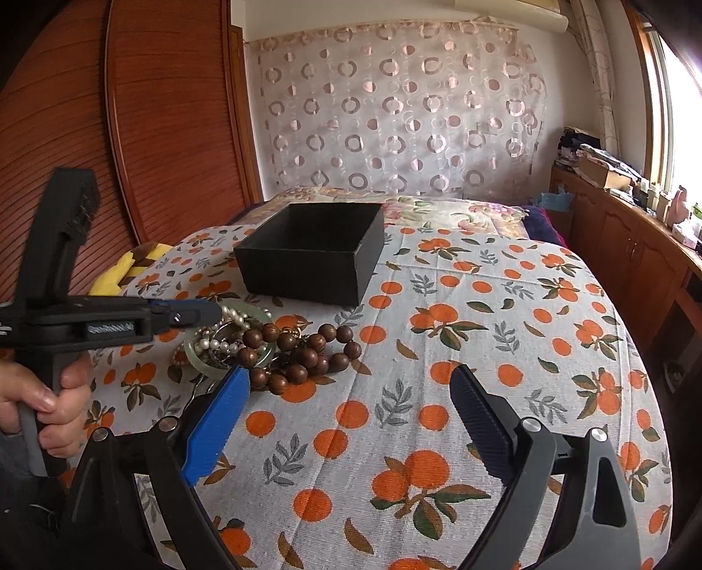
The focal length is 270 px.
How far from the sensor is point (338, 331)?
0.202 meters

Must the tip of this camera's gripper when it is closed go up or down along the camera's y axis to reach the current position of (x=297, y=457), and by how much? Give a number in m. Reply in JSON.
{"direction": "down", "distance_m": 0.062}

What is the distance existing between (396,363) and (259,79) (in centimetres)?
253.5

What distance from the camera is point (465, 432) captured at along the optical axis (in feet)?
0.468

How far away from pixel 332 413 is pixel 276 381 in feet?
0.141

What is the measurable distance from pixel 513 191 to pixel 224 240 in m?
2.123

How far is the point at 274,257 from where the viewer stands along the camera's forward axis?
0.239 metres

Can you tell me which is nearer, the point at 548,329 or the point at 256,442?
the point at 256,442

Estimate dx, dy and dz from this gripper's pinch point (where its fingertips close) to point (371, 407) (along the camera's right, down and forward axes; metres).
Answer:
(0.013, 0.037, 0.037)

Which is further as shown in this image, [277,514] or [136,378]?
[136,378]

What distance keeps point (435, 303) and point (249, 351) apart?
0.168 m

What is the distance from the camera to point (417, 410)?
0.529 feet

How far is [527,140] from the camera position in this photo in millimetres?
1460

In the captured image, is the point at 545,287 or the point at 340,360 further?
the point at 545,287

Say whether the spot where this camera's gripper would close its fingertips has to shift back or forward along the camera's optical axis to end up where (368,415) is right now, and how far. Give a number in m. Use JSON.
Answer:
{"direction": "forward", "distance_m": 0.033}

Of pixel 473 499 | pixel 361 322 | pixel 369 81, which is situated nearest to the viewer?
pixel 473 499

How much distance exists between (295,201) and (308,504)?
1.378 metres

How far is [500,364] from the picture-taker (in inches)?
7.07

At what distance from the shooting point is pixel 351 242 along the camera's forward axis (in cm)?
32.6

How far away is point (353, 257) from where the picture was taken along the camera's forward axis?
0.706ft

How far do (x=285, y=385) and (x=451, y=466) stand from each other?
11.9 cm

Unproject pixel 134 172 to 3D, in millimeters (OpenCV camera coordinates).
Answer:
(-760, -435, 651)

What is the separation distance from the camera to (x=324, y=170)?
6.865 feet

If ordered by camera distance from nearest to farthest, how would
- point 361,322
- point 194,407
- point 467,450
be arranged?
1. point 194,407
2. point 467,450
3. point 361,322

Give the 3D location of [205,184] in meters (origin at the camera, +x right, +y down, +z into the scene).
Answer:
(-0.659, -0.511, 1.034)

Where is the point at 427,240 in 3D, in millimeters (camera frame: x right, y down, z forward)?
(103, -73, 344)

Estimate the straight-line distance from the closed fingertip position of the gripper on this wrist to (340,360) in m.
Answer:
0.061
